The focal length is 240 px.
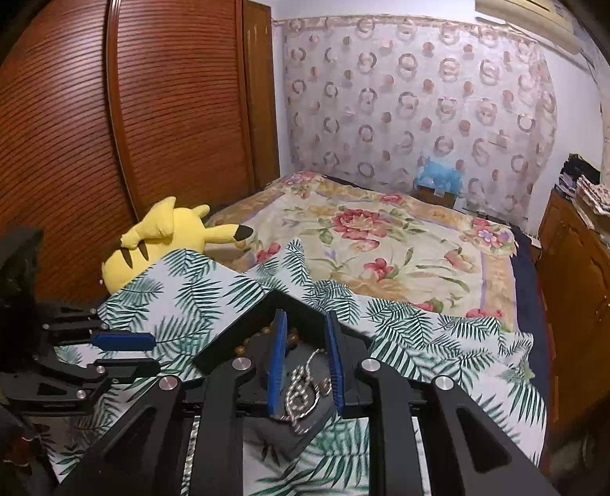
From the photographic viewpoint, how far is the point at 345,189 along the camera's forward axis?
1.350m

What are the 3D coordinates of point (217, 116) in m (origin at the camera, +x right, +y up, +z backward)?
(-0.433, 0.655, -1.013)

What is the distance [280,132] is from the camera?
7.236 ft

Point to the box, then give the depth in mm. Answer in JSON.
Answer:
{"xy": [244, 332], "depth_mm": 248}

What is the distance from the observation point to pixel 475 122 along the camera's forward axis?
1.272 m

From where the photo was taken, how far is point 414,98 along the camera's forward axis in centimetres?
144.1

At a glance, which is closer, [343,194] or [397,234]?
[397,234]

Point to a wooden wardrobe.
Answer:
[111,112]

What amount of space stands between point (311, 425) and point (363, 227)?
0.925 meters

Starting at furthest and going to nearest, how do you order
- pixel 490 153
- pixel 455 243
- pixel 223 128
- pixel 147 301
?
pixel 490 153
pixel 223 128
pixel 455 243
pixel 147 301

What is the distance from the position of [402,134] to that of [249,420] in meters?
1.984

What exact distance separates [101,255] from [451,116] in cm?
226.1

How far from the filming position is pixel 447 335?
0.487 meters

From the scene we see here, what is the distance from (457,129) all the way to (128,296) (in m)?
2.049

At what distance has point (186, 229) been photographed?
703 mm

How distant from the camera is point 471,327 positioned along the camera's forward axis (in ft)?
1.544

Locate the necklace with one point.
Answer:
(301, 390)

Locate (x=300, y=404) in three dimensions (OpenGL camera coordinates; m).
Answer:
(-0.005, -0.155, -0.204)

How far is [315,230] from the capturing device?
3.346 feet

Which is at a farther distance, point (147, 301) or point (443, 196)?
point (443, 196)
